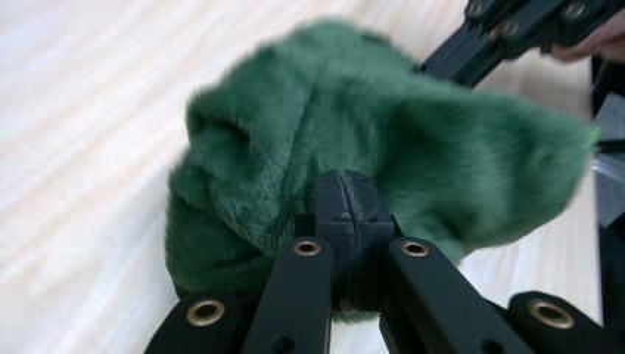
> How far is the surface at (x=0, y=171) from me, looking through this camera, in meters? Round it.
~0.16 m
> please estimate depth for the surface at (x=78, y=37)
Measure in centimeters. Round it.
~22 cm
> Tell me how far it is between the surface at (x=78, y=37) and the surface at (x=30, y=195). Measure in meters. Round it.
~0.12 m
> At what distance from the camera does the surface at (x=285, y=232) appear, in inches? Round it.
~4 in
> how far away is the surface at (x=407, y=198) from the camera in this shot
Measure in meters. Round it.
~0.11 m
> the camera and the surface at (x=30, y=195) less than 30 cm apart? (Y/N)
Y
